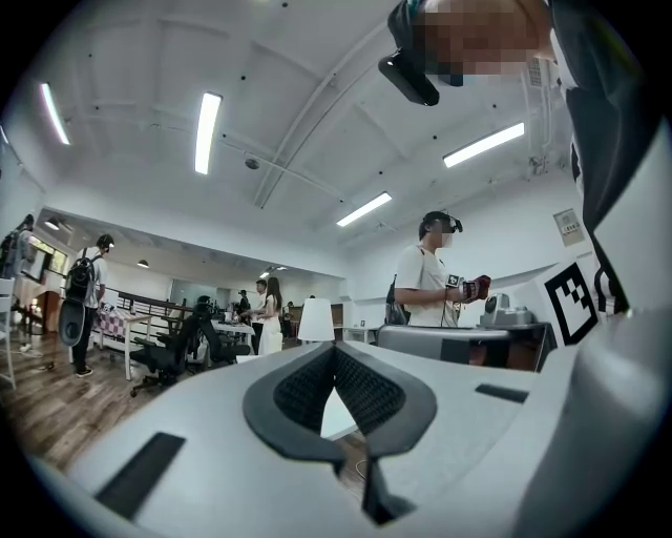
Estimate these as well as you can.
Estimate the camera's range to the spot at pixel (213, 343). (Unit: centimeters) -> 188.0
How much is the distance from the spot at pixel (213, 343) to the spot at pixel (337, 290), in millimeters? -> 3658
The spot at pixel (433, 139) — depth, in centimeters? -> 174.7
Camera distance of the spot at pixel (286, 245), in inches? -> 140.3
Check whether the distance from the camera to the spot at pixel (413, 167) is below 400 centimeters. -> yes
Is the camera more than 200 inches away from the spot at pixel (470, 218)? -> no
